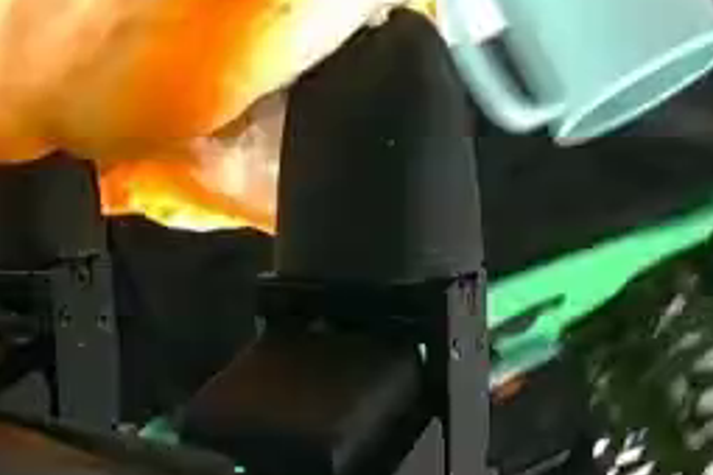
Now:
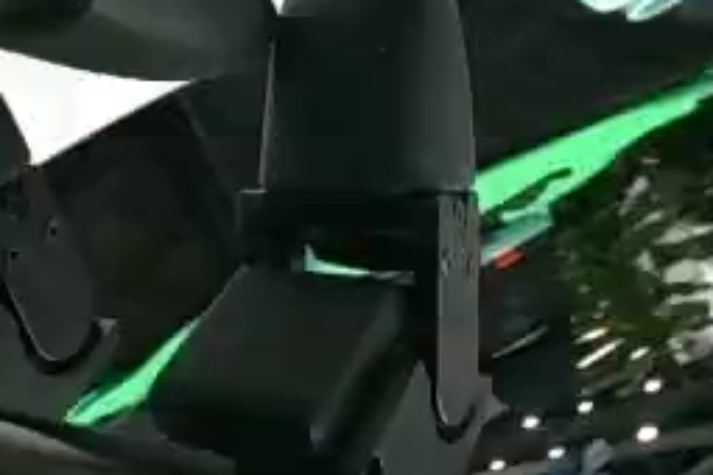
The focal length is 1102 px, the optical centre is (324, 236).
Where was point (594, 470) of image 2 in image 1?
out of view
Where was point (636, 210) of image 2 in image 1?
[672, 332]
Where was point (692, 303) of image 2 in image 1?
out of view
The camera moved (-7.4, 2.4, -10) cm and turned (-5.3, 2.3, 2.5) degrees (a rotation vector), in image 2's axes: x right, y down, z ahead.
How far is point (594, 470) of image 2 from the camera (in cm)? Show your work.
In image 1: out of view, so can't triangulate
Depth by eye ≈ 555.6 cm
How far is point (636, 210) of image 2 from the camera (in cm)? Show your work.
In image 1: (672, 332)
Lens distortion: small
Corrected for the turn = (672, 332) rotated by (5.3, -2.3, -2.5) degrees = (624, 215)
Shift in x = 624 − 636 = -12 px
Pixels from centre = 624 − 324 = 300 px
Depth = (focal length × move right − pixels from centre × move ahead) / shift = (1102 × (-7.4) − 300 × (-10)) / (-12) = (-8154.8 − (-3000)) / (-12) = -5154.8 / (-12) = 429.6 cm
